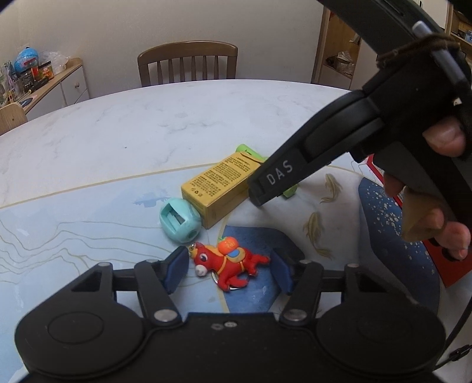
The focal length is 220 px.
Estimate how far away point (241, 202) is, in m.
0.206
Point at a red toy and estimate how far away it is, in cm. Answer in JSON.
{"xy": [228, 265], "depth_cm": 14.8}
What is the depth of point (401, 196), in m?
0.213
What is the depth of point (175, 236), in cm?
16.3
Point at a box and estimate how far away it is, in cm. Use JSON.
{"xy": [218, 189], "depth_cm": 17.5}
